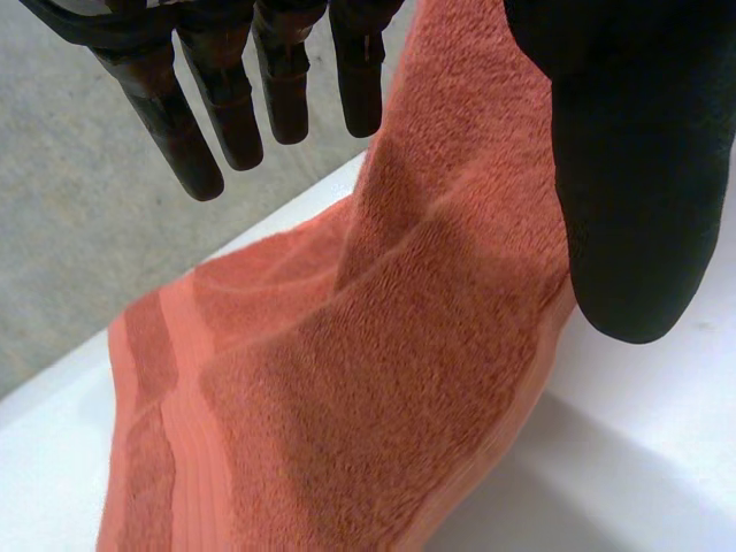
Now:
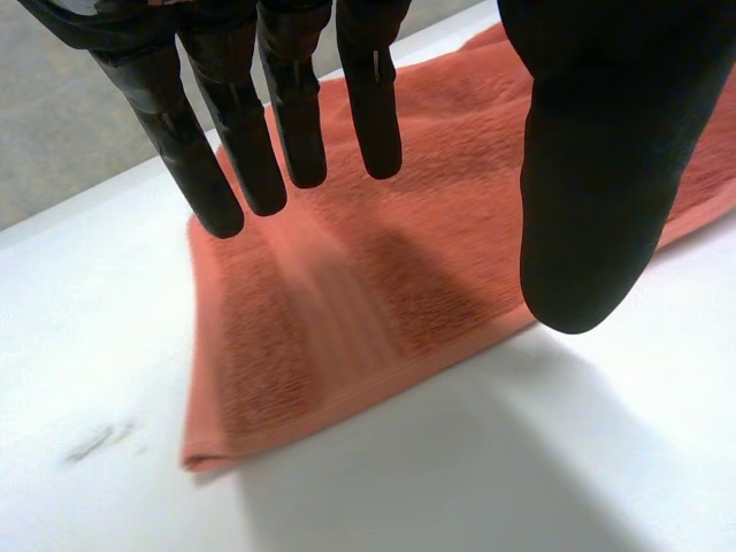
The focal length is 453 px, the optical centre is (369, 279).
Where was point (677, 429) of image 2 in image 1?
out of view
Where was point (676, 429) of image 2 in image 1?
out of view
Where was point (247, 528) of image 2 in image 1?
out of view
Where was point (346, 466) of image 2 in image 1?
out of view
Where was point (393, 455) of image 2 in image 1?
out of view
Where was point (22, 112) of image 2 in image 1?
[30, 270]
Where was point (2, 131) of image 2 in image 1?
[12, 292]
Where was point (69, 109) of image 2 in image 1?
[75, 259]
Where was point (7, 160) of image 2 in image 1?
[17, 319]
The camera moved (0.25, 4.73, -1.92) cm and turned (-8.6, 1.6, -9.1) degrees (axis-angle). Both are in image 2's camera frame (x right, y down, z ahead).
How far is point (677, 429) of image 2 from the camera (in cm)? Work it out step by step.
Match in image 1: out of view, so can't triangulate
Estimated depth ≈ 15.9 cm
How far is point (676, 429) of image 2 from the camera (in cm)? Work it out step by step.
Match in image 1: out of view, so can't triangulate
Estimated depth ≈ 16.0 cm
